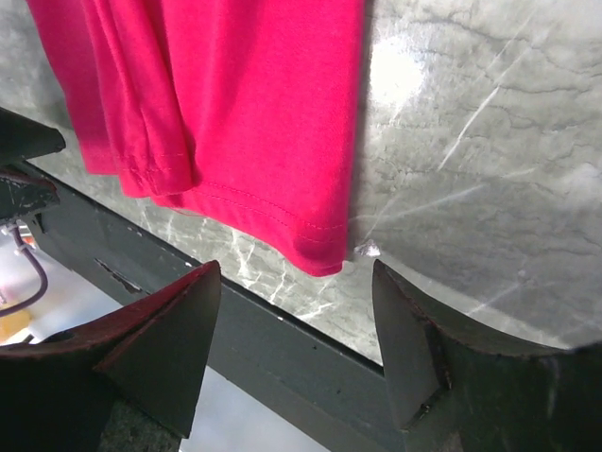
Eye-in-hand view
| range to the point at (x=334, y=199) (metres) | 0.147 |
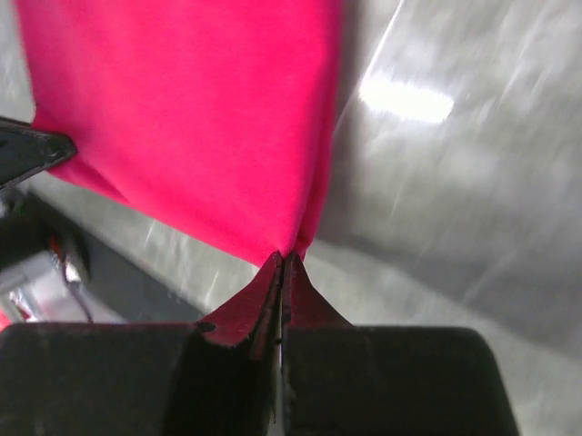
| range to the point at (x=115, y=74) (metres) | 0.190 |
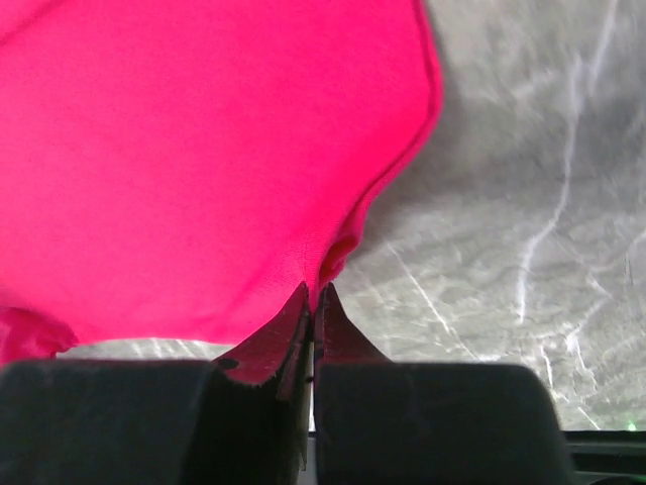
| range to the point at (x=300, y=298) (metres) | 0.120 |
